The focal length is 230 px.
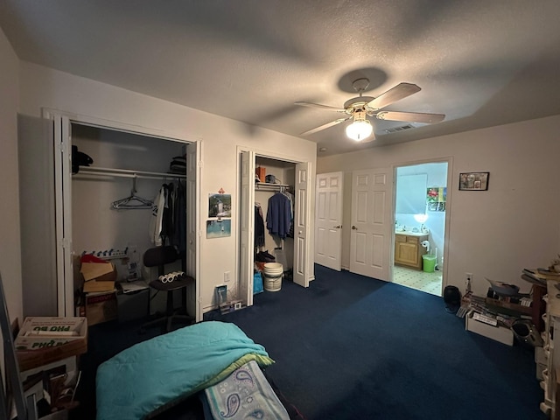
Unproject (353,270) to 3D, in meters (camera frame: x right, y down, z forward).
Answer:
(1.50, 1.23, 4.64)

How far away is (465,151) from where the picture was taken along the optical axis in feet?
10.7

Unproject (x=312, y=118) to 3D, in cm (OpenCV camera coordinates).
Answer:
(41, -114, 285)

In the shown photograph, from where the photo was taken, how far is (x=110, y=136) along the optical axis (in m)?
2.85

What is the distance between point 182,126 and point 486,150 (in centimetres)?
393

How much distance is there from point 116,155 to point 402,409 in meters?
3.84

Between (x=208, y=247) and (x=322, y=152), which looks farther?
(x=322, y=152)

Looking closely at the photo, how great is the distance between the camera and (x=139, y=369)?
124 cm

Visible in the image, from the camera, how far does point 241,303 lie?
10.1 ft

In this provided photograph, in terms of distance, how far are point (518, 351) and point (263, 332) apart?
2538 millimetres

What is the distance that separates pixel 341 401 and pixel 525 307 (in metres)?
2.32

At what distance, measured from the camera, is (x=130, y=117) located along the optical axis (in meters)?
2.27

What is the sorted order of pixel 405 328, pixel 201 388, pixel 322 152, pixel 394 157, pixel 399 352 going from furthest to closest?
1. pixel 322 152
2. pixel 394 157
3. pixel 405 328
4. pixel 399 352
5. pixel 201 388

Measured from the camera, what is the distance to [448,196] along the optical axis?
3463 mm

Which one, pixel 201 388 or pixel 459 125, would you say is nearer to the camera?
pixel 201 388

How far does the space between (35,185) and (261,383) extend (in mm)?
2265

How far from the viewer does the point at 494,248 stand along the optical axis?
304 centimetres

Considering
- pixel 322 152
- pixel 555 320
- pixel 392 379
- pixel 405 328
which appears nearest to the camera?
pixel 555 320

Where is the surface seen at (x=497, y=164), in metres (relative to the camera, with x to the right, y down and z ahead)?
(2.87, -0.61, 3.02)

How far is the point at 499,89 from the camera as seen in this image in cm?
202

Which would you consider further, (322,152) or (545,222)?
(322,152)

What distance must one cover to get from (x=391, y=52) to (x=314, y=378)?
8.33ft

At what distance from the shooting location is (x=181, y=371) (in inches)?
46.9
